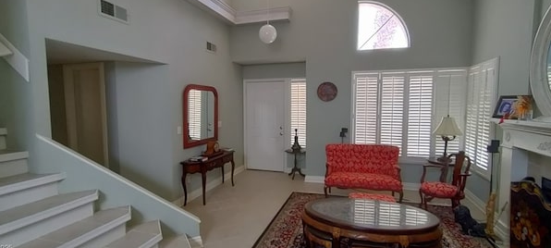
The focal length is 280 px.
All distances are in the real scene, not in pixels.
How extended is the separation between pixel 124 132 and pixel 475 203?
538 centimetres

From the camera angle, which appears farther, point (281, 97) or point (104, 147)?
point (281, 97)

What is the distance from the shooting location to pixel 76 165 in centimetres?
247

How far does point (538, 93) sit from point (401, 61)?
2.40m

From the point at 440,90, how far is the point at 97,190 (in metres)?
5.11

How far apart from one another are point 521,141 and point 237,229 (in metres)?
3.19

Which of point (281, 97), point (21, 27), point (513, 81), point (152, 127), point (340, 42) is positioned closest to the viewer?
point (21, 27)

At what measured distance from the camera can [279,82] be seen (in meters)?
6.12

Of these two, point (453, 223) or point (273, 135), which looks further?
point (273, 135)

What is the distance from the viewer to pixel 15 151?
2413 millimetres

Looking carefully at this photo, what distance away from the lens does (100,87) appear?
14.1ft

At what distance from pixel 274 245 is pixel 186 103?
99.1 inches

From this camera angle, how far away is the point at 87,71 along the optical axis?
4.70 meters

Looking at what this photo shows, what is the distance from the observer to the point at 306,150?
18.2 ft

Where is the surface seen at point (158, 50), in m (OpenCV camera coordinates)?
(-1.59, -1.00, 3.75)

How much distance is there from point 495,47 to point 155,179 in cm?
506

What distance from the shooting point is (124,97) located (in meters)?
4.12

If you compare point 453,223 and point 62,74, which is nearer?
point 453,223

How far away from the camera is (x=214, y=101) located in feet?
16.9

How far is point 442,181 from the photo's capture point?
163 inches

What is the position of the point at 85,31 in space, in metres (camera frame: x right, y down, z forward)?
(-1.92, -0.94, 2.79)

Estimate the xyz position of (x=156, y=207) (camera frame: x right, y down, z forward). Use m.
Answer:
(-1.21, 0.85, 2.82)

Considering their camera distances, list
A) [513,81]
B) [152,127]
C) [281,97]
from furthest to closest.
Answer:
[281,97] > [152,127] > [513,81]
